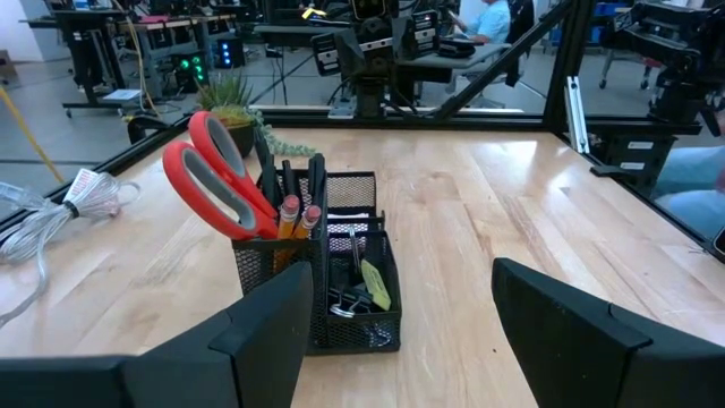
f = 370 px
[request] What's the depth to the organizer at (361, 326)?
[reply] Looks like 25.1 cm.
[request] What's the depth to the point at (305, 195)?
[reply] Looks like 28.3 cm.
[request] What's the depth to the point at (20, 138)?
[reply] Looks like 305.6 cm.
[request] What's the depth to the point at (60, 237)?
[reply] Looks like 38.0 cm.
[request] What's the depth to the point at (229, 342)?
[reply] Looks like 6.1 cm.
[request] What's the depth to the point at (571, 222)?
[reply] Looks like 41.1 cm.
